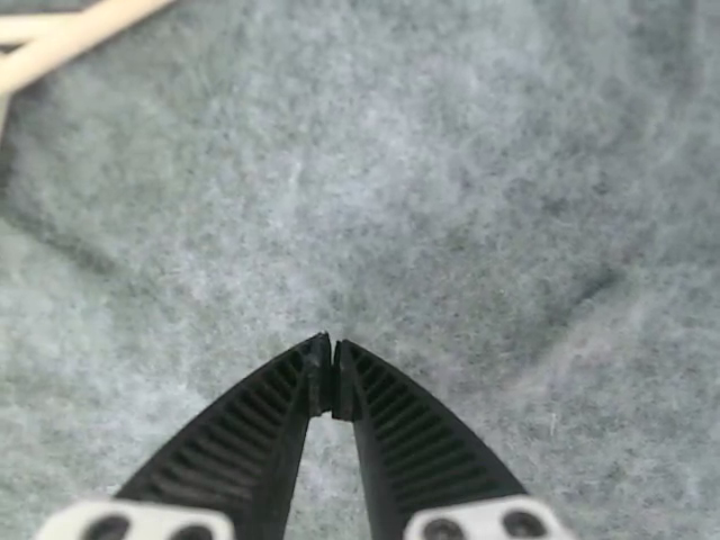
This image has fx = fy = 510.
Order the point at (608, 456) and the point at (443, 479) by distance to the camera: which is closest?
For the point at (608, 456) versus the point at (443, 479), closer to the camera is the point at (443, 479).

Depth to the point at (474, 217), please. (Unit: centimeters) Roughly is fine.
Measured from the camera, the point at (474, 217) is 12cm away.

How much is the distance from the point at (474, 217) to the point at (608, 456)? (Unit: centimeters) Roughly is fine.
The point at (474, 217) and the point at (608, 456) are 8cm apart.

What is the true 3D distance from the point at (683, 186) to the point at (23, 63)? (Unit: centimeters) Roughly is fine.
The Euclidean distance from the point at (683, 186) to the point at (23, 63) measures 15cm.

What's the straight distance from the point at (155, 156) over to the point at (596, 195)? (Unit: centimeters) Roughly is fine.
The estimated distance from the point at (596, 195) to the point at (155, 156) is 10cm.

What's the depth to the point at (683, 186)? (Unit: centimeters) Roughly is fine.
The estimated depth of the point at (683, 186) from the camera is 12cm.

